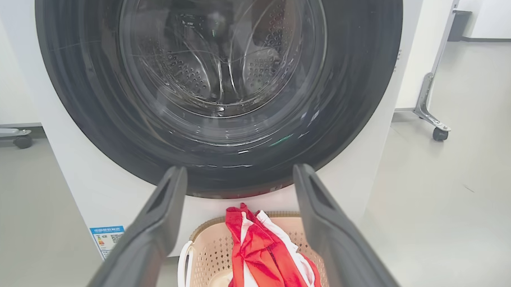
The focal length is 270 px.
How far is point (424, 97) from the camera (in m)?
1.124
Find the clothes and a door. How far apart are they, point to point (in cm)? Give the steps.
Clothes: pixel (263, 276), depth ≈ 40.4 cm
Door: pixel (67, 68), depth ≈ 35.7 cm
Gap in the image plane ≈ 39.8 cm
Depth gap = 40.4 - 35.7 = 4.7 cm
Total distance = √(gap in the image plane² + depth gap²) = √(39.8² + 4.7²) = 40.1 cm
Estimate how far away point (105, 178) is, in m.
0.490
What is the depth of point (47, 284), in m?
0.487
